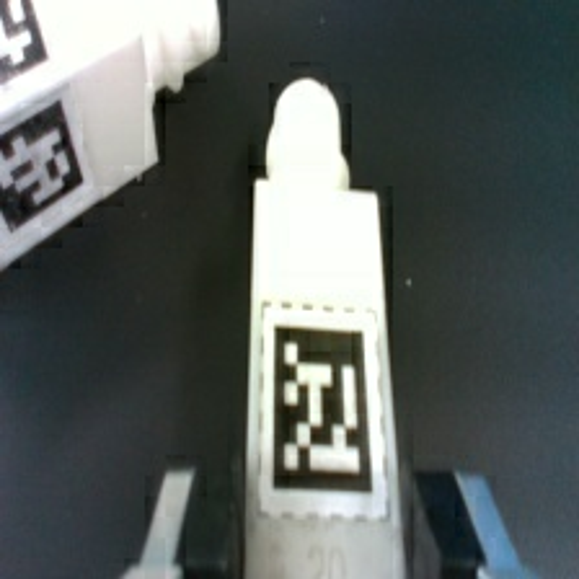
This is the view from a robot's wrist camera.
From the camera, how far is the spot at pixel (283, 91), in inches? 6
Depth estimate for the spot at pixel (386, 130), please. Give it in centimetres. 15
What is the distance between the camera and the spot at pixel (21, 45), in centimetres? 10
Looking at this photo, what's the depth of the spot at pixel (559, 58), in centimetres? 18
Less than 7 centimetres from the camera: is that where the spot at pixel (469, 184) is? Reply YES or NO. NO
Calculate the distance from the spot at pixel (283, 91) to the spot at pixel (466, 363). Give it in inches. 3
